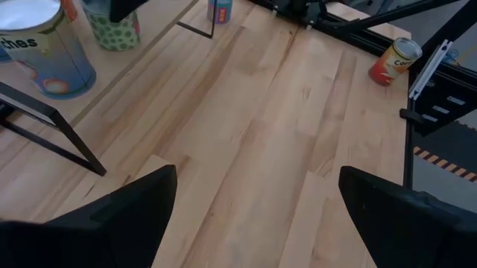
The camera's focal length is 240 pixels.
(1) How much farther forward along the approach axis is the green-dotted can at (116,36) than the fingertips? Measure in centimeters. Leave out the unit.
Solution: 24.9
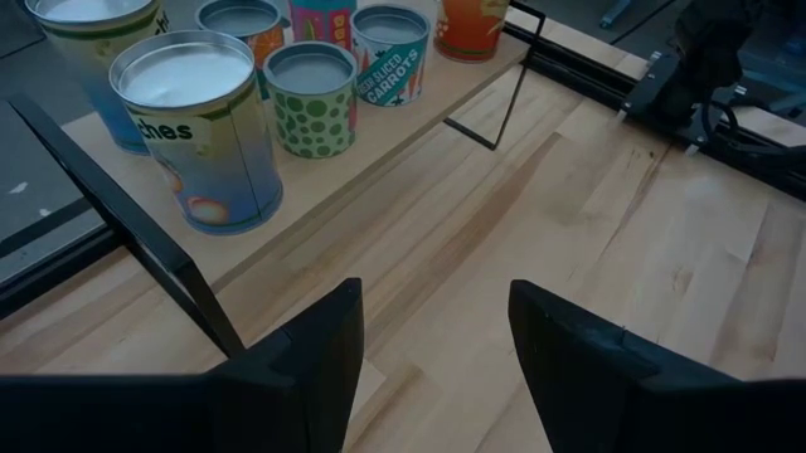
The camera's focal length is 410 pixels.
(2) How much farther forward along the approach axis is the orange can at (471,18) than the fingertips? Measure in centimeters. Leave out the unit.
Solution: 30.9
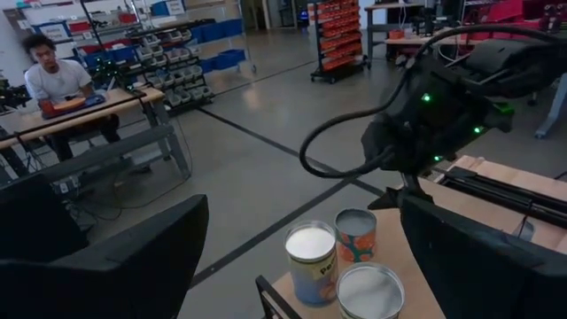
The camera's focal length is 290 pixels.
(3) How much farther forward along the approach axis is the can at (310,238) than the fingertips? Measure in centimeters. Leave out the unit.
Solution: 21.8
